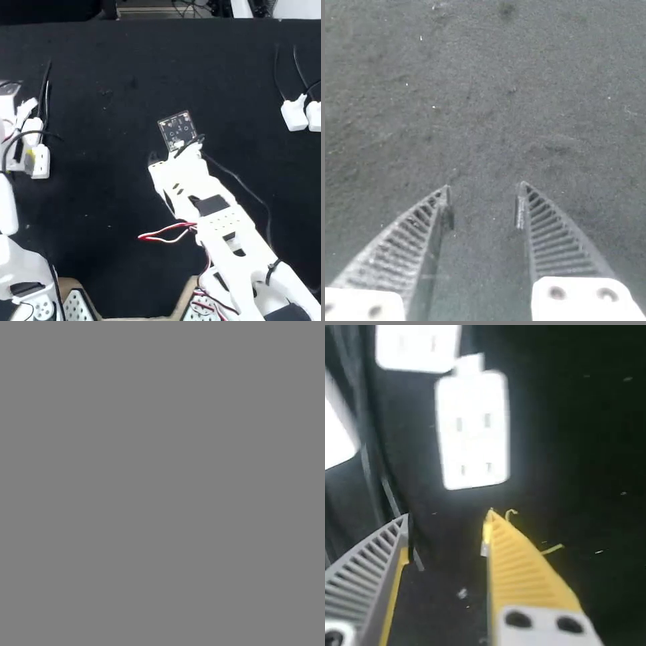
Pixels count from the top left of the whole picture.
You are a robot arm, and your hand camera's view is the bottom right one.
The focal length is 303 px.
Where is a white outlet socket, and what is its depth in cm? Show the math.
Position in the image: (474, 432)
Endpoints: (469, 355), (476, 487)
Span in pixels = sqrt((476 - 469)^2 + (487 - 355)^2) = 132 px
True span ≈ 6.3 cm
Depth = focal length * true span / span in pixels = 303 * 6.3 / 132 = 14.5 cm
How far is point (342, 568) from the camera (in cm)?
9.5
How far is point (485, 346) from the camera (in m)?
0.134
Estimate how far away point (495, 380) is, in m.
0.136
